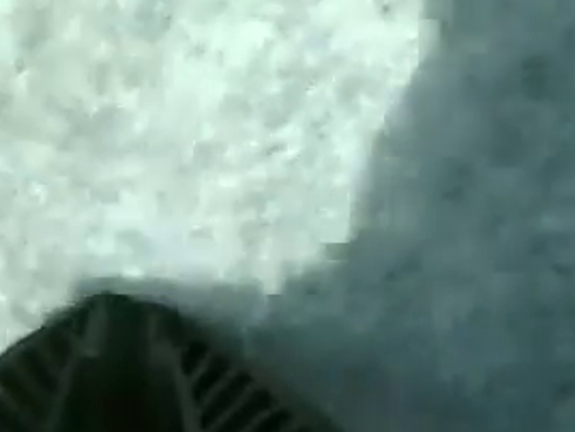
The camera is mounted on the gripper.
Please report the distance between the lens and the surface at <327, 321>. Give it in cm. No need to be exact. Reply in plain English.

Estimated at 12 centimeters.

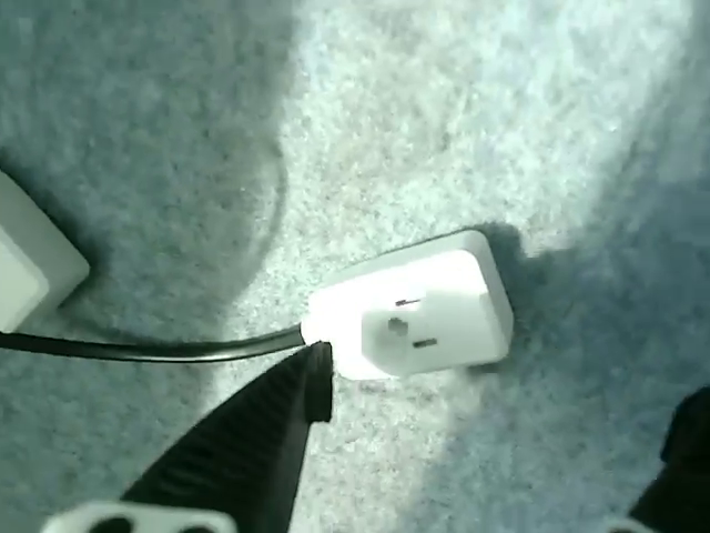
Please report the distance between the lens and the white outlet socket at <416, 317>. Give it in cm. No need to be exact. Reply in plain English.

Estimated at 13 centimeters.

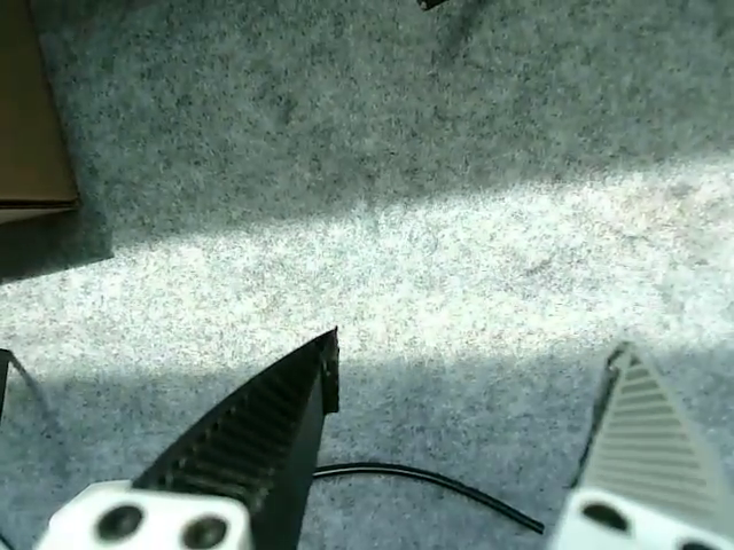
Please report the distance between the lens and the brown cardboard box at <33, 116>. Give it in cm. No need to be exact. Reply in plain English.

Estimated at 18 centimeters.

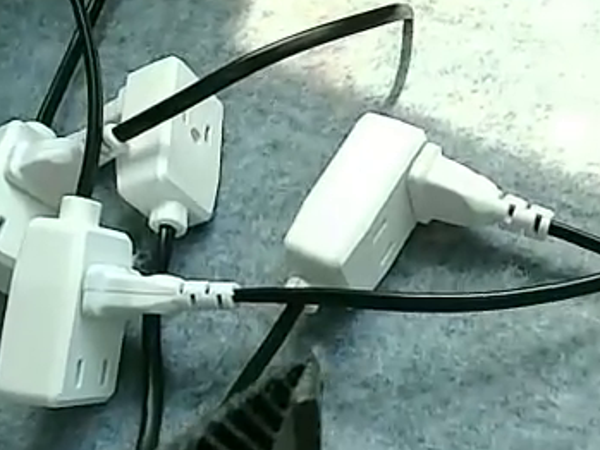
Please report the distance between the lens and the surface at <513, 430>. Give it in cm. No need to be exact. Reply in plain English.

Estimated at 18 centimeters.

